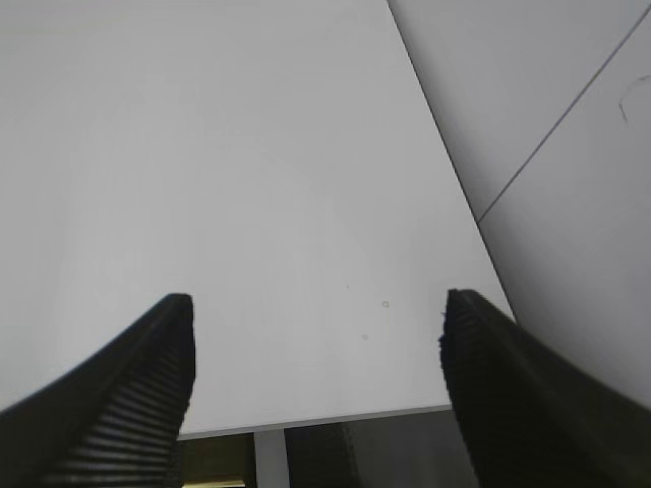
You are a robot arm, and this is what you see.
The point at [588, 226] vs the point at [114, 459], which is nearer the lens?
point at [114, 459]

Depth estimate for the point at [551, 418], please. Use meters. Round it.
0.07

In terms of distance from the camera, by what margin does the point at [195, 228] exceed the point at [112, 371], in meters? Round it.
0.33

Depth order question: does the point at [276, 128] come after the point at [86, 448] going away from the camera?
yes

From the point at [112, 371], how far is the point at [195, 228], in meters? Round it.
0.34

